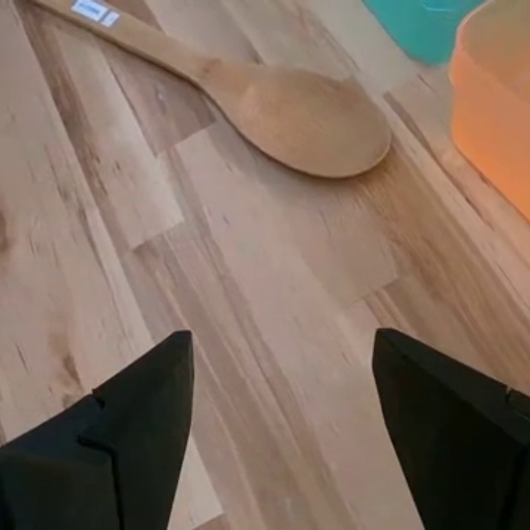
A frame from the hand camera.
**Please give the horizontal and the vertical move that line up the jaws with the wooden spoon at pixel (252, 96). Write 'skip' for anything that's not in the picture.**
Roughly 8 mm left and 51 mm up.

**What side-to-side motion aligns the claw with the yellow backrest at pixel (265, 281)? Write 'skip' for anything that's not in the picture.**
skip

